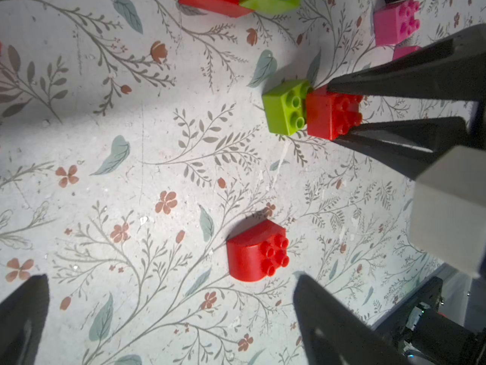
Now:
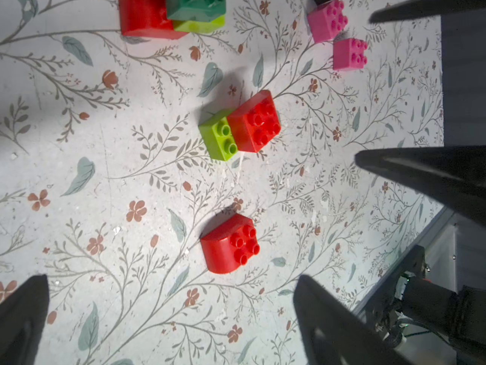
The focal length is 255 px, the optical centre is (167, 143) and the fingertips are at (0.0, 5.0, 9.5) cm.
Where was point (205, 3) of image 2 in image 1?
out of view
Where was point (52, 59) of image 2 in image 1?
[99, 18]
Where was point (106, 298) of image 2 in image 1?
[123, 290]
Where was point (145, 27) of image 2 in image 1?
out of view
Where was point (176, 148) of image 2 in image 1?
[216, 140]
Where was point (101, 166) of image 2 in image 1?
[136, 148]
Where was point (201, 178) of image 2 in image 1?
[237, 177]
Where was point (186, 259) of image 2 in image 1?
[209, 261]
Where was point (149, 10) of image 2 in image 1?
out of view
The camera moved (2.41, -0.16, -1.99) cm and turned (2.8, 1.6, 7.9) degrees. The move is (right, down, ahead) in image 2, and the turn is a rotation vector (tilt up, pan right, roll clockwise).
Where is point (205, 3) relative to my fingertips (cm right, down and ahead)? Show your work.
Same point in image 1: out of view, so can't triangulate
Depth ≈ 14.8 cm
Right of the camera ≈ 2.2 cm
Down from the camera ≈ -7.6 cm
Offset = (right, down, depth) - fingertips = (2.2, -7.6, 14.8) - (0.0, 5.0, 9.5) = (2.2, -12.6, 5.3) cm
If I closed now, would that point be between the fingertips? no
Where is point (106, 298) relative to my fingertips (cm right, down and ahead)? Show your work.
Same point in image 1: (123, 290)
Lens distortion: small
Without the rotation = (123, 290) rotated by (-2.8, -1.6, -7.9) degrees = (136, 313)
Disparity in x = 136 - 106 = 30 px
Pixels from centre = 136 - 167 = -31 px
Depth = (focal length * move right - pixels from centre * move ahead) / disparity = (255 * 2.41 - (-31) * (-1.99)) / 30 = (614.55 - 61.69) / 30 = 552.86 / 30 = 18.4 cm
Right of the camera ≈ -4.4 cm
Down from the camera ≈ 10.5 cm
Offset = (right, down, depth) - fingertips = (-4.4, 10.5, 18.4) - (0.0, 5.0, 9.5) = (-4.4, 5.5, 8.9) cm
If I closed now, would that point be between the fingertips? no
